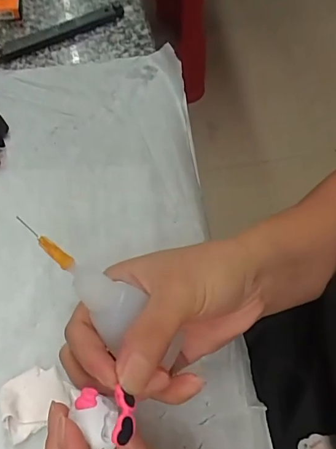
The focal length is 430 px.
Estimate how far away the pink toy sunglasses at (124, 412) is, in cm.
16.4
